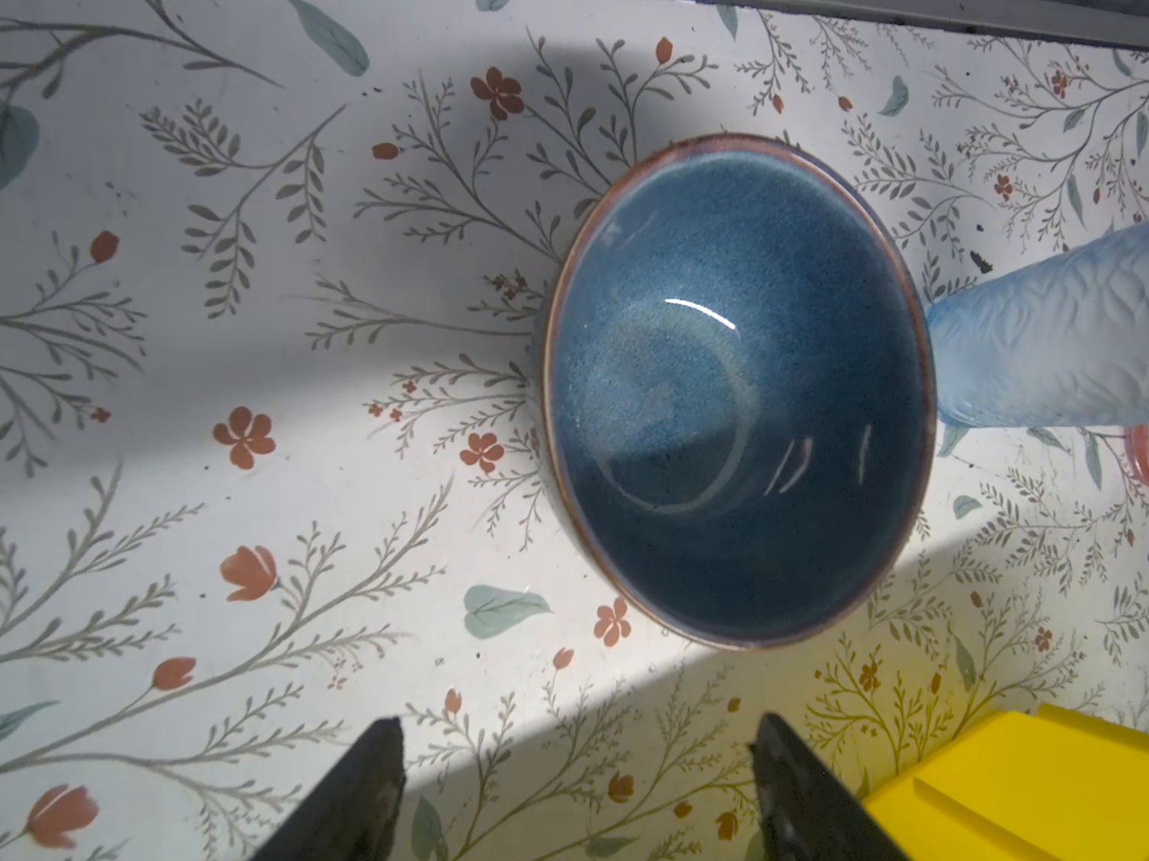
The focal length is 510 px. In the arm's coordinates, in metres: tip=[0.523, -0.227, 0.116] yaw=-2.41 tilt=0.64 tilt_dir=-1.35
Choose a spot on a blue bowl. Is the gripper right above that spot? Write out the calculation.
Blue bowl: pixel (742, 389)
Spot straight below the gripper: (476, 629)
Gap right in the image ~ 0.106 m
Gap up in the image ~ 0.085 m
Image right, in the arm's axes = (cos(yaw), sin(yaw)) = (cos(-2.41), sin(-2.41)) = (-0.744, -0.668)
Image up, in the arm's axes = (-sin(yaw), cos(yaw)) = (0.668, -0.744)
Move = gap right * image right + gap up * image up = 0.106 * (-0.744, -0.668) + 0.085 * (0.668, -0.744) = (-0.022, -0.134) m
Goal = tip + move = (0.523, -0.227) + (-0.022, -0.134) = (0.501, -0.361) m
Distance to move = sqrt((-0.022)**2 + (-0.134)**2) = 0.136 m
Lined up (within 0.02 m)? 0.136 >= 0.02, so no
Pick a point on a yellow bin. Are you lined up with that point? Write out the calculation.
Yellow bin: pixel (1060, 808)
Spot straight below the gripper: (476, 629)
Gap right in the image ~ 0.229 m
Gap up in the image ~ -0.075 m
Image right, in the arm's axes = (cos(yaw), sin(yaw)) = (cos(-2.41), sin(-2.41)) = (-0.744, -0.668)
Image up, in the arm's axes = (-sin(yaw), cos(yaw)) = (0.668, -0.744)
Move = gap right * image right + gap up * image up = 0.229 * (-0.744, -0.668) + (-0.075) * (0.668, -0.744) = (-0.220, -0.097) m
Goal = tip + move = (0.523, -0.227) + (-0.220, -0.097) = (0.303, -0.324) m
Distance to move = sqrt((-0.220)**2 + (-0.097)**2) = 0.240 m
Lined up (within 0.02 m)? 0.240 >= 0.02, so no
